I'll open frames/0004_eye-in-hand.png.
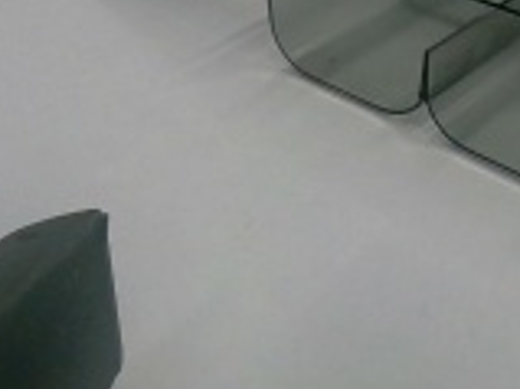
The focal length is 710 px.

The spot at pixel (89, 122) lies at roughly 22 cm from the camera.
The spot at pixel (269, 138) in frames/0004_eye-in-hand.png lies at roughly 21 cm from the camera.
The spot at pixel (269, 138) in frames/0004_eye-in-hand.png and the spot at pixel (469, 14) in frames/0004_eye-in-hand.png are 7 cm apart.
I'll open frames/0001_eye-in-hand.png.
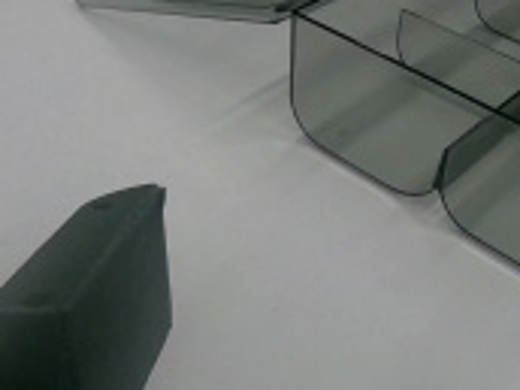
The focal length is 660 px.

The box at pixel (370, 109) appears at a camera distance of 20 cm.
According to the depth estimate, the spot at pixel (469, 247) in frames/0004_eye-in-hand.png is 17 cm from the camera.
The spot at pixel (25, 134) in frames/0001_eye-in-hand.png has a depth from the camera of 23 cm.
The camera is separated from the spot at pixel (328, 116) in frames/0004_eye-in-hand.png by 22 cm.
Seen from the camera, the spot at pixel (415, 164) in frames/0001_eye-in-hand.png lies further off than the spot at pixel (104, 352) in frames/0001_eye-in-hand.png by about 11 cm.
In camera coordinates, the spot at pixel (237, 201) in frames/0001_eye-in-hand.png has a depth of 21 cm.
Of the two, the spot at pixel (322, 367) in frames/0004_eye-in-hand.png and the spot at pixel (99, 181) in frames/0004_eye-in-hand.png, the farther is the spot at pixel (99, 181) in frames/0004_eye-in-hand.png.
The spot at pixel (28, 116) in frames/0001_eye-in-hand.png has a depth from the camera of 24 cm.
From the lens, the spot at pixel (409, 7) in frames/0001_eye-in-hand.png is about 25 cm away.
